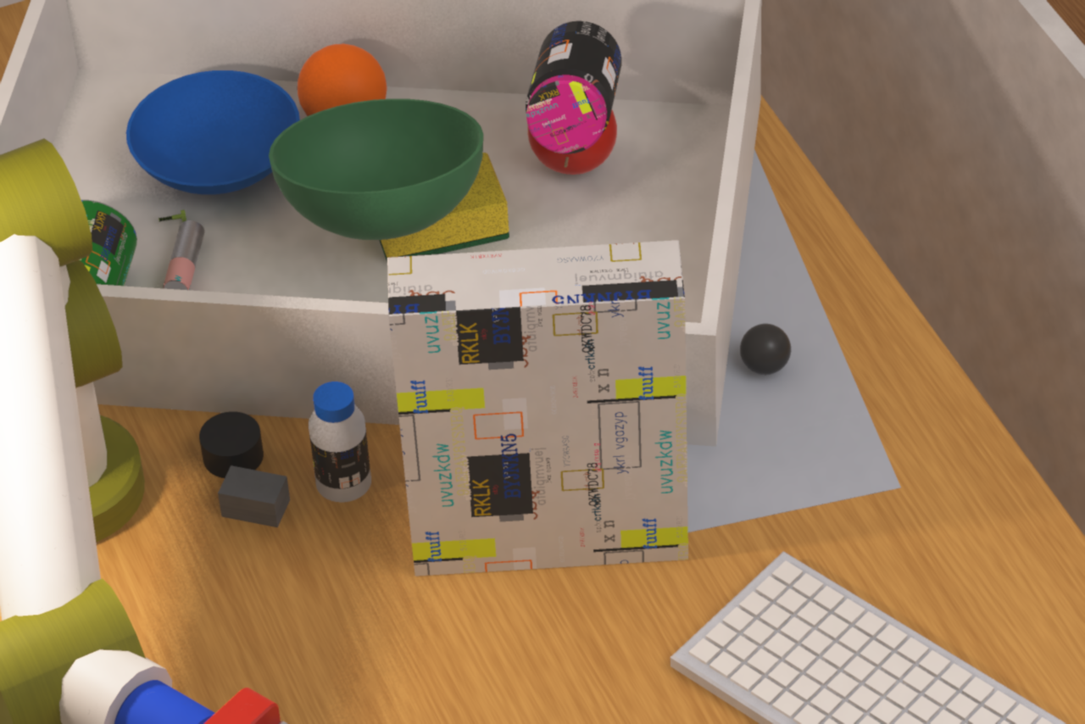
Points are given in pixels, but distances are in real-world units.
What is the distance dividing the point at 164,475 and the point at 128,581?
0.11 m

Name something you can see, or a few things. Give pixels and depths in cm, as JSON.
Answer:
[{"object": "bottle", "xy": [339, 443], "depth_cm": 248.9}, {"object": "battery", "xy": [184, 256], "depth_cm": 269.6}]

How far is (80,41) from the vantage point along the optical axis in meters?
2.87

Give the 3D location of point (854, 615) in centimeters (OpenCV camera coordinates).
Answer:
(22.5, 18.3, 241.6)

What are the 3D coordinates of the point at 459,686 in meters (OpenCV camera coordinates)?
(-0.060, 0.232, 2.407)

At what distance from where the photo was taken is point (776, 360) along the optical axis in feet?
8.48

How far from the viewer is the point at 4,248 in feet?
7.63

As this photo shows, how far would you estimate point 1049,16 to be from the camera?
2711 mm

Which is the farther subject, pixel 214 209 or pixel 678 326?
pixel 214 209

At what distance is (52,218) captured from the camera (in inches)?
92.17

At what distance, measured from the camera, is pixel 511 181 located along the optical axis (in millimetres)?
2773

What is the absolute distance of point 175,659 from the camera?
7.986 feet

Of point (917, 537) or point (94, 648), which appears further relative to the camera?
point (917, 537)

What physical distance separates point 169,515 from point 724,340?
1.454 ft

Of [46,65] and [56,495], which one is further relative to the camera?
[46,65]

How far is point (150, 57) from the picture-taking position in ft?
9.43

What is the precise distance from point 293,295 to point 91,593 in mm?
515

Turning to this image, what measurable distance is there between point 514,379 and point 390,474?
24.9 centimetres
